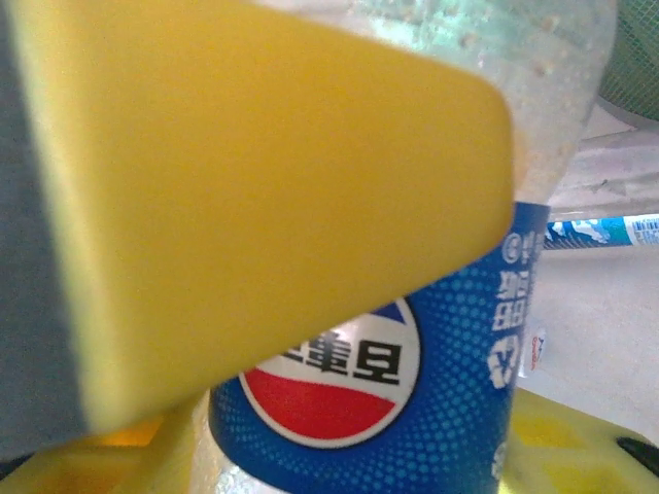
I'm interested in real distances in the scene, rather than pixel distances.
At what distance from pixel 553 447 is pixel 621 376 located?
7.36 inches

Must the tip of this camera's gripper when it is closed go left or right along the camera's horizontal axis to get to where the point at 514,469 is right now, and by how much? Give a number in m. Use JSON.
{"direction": "right", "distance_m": 0.025}

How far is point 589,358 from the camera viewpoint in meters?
0.220

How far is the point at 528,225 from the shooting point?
0.051 m

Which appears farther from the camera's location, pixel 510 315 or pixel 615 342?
pixel 615 342

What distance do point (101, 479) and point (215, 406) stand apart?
2.0 centimetres

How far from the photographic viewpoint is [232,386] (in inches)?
2.28

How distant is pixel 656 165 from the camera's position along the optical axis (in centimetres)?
19.1

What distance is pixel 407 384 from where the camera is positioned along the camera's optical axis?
4.9 centimetres

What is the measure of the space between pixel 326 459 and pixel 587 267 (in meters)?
0.244

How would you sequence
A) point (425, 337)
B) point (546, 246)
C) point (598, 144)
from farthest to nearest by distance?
point (546, 246) → point (598, 144) → point (425, 337)

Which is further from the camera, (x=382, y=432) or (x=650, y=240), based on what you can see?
(x=650, y=240)

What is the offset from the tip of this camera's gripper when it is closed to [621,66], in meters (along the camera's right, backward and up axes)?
(0.156, -0.121, 0.131)

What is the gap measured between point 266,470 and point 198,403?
2.6 cm

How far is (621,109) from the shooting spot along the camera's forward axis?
0.254 metres

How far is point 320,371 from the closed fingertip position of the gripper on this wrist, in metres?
0.047

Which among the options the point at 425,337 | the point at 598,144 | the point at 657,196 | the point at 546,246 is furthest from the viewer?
the point at 546,246

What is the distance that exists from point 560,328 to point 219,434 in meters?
0.234

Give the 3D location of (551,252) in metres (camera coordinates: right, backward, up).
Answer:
(0.142, -0.255, -0.004)

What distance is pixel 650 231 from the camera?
0.643ft

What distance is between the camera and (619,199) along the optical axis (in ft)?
0.647

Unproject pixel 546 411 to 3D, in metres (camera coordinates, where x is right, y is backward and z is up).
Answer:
(0.039, -0.072, -0.029)

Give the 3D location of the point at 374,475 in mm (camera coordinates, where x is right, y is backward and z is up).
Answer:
(6, -50, -28)

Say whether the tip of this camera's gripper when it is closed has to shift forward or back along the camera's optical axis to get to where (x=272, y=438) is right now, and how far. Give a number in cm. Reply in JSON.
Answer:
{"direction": "back", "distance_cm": 4.1}

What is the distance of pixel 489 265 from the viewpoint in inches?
1.92

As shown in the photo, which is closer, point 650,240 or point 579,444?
point 579,444

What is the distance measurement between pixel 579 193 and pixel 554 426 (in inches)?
7.02
